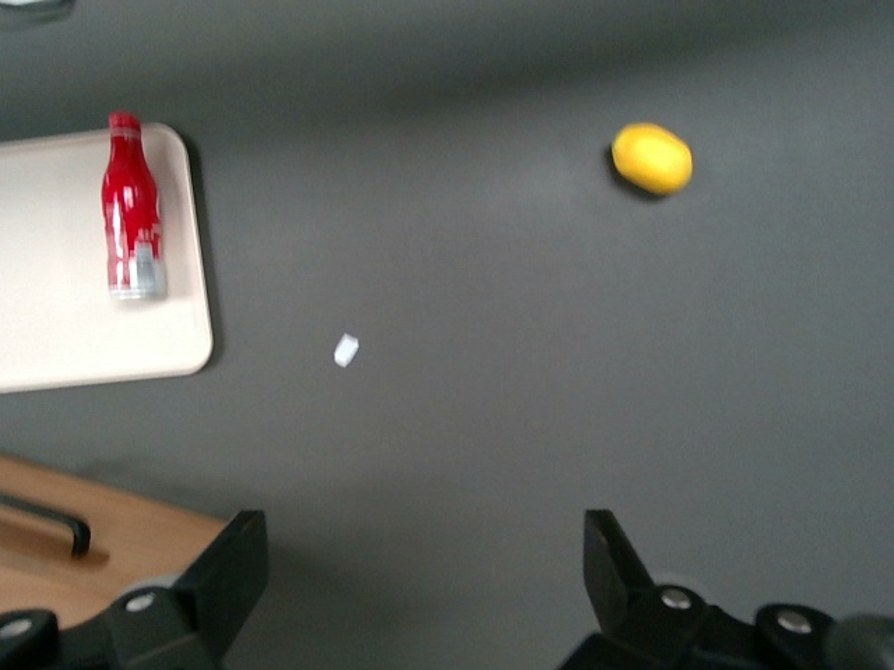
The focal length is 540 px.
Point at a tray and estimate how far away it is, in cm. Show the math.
Location: (66, 335)
Opposite edges: (83, 133), (107, 381)
Apparent span = √((107 − 83)² + (381 − 133)²) = 249 px
True span ≈ 27.8 cm
Depth = focal length × true span ÷ apparent span = 540 × 27.8 ÷ 249 = 60.3 cm
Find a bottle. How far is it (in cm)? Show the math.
Location: (129, 184)
Opposite edges: (124, 111), (138, 298)
Apparent span = √((138 − 124)² + (298 − 111)²) = 188 px
True span ≈ 19.9 cm
Depth = focal length × true span ÷ apparent span = 540 × 19.9 ÷ 188 = 57.2 cm
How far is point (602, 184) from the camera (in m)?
0.571
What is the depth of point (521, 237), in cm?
57.8
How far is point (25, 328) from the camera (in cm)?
60.7
